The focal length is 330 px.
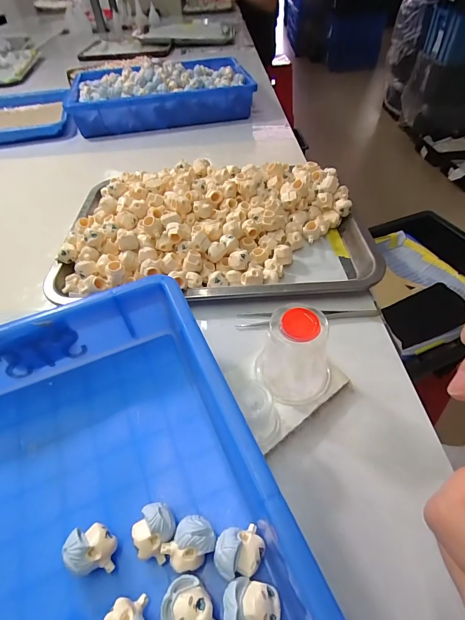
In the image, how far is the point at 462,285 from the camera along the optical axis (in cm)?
58.1

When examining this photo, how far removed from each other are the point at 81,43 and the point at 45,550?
1.647m

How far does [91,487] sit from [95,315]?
0.402 feet

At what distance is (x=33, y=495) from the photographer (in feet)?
0.723

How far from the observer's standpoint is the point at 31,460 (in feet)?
0.775

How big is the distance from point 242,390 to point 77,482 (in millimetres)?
130

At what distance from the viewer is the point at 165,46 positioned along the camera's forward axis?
41.72 inches

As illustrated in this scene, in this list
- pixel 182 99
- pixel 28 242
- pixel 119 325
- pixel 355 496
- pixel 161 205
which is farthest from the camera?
pixel 28 242

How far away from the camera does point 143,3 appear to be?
135.7 cm

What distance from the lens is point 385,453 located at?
0.761 feet

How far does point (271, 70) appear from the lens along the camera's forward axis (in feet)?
6.257

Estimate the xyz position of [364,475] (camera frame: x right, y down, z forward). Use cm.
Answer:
(8.8, 11.1, 22.1)

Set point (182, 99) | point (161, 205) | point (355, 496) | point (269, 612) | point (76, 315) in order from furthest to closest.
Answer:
1. point (182, 99)
2. point (161, 205)
3. point (76, 315)
4. point (355, 496)
5. point (269, 612)

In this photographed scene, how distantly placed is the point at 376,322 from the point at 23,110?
34.86 inches

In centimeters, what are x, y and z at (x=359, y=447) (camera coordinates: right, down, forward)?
(9.1, 9.8, 23.5)

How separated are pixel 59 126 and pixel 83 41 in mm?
937

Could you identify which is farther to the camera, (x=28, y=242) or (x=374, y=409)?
(x=28, y=242)

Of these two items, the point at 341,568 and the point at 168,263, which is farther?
the point at 168,263

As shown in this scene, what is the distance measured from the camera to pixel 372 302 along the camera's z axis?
326 millimetres

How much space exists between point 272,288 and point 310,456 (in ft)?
0.499

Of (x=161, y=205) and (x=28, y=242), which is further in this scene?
(x=28, y=242)

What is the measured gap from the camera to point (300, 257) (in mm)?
374

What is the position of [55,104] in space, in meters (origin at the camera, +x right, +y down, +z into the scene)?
(-0.399, -0.463, 0.740)
